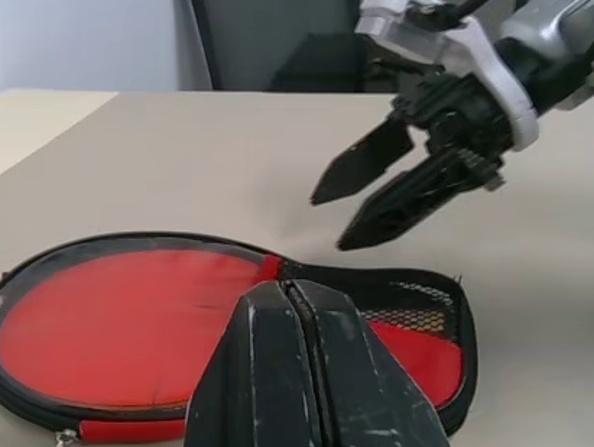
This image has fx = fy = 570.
(1) Which is closer: point <58, 261>, point <437, 48>?
[A] point <437, 48>
[B] point <58, 261>
Solution: A
(2) Is point <369, 25> farther from the camera than point <80, 277>?
[A] Yes
[B] No
Solution: B
(3) Where along the depth axis is point <538, 334>, counting from the camera?
[A] 32cm
[B] 48cm
Solution: A
(4) What's the distance from my viewpoint to point <434, 143>?
[A] 21cm
[B] 30cm
Solution: B
